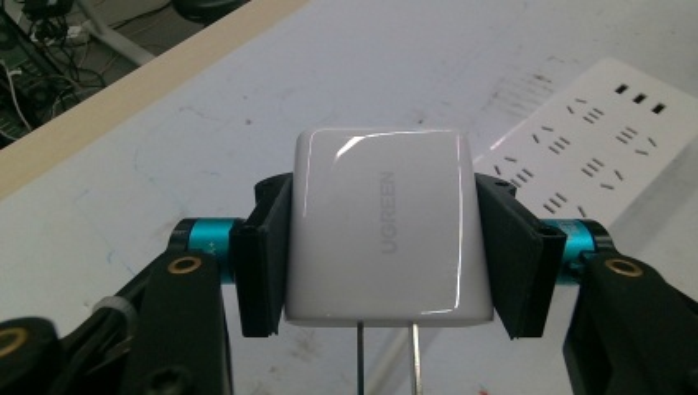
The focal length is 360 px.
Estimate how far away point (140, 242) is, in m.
0.259
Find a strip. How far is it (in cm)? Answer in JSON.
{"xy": [593, 144], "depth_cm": 24.7}
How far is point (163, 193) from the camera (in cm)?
28.2
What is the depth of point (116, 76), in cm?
137.2
